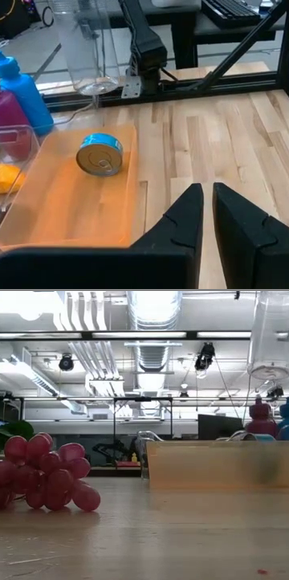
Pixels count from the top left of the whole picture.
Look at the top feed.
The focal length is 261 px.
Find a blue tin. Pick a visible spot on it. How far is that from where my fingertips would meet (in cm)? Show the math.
Where the fingertips would meet: pixel (208, 192), depth ≈ 11.0 cm
Blue tin: pixel (100, 154), depth ≈ 48.7 cm
Ahead = object depth − fingertip depth = 48.7 − 11.0 = 37.7 cm
Right of the fingertips ≈ -16.8 cm
Down from the fingertips ≈ -0.5 cm
Straight-line distance = √(ahead² + right² + down²) = √(37.7² + (-16.8)² + (-0.5)²) = 41.3 cm
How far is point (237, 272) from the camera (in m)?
0.07
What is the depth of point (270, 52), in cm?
237.6
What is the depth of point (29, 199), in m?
0.44
